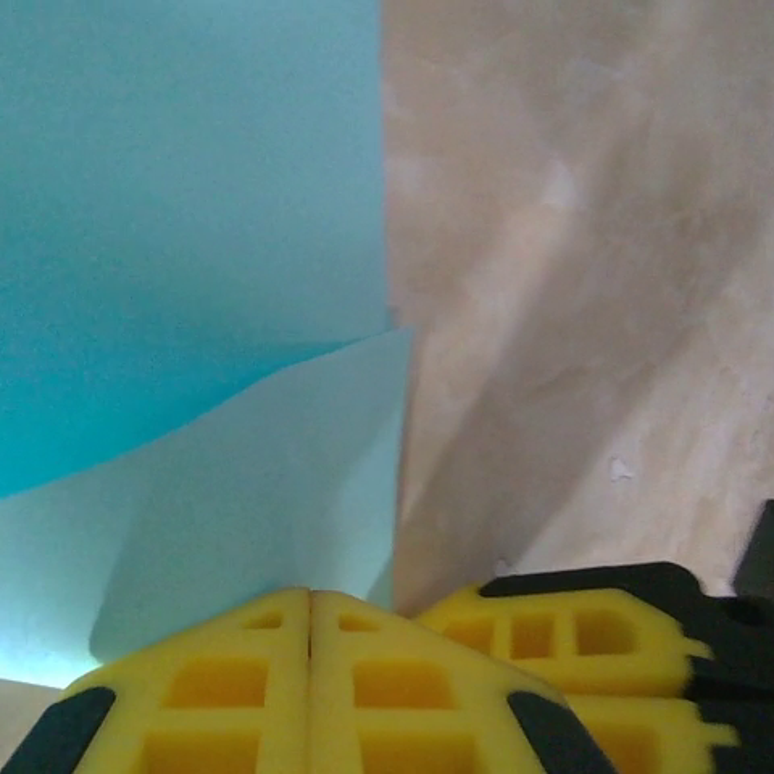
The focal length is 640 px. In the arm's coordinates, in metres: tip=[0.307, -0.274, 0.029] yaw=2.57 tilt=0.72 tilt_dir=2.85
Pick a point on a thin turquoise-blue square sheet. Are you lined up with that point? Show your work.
Thin turquoise-blue square sheet: pixel (92, 212)
Where the gripper would land if lowered straight down: (255, 583)
Error right in the image ≈ -0.023 m
Error up in the image ≈ 0.059 m
Image right, in the arm's axes = (cos(yaw), sin(yaw)) = (cos(2.57), sin(2.57)) = (-0.841, 0.541)
Image up, in the arm's axes = (-sin(yaw), cos(yaw)) = (-0.541, -0.841)
Move = error right · image right + error up · image up = -0.023 · (-0.841, 0.541) + 0.059 · (-0.541, -0.841) = (-0.013, -0.062) m
New position = tip + move = (0.307, -0.274) + (-0.013, -0.062) = (0.294, -0.336) m
Length of the move = √((-0.013)² + (-0.062)²) = 0.063 m
Lined up (within 0.02 m)? 0.063 ≥ 0.02, so no
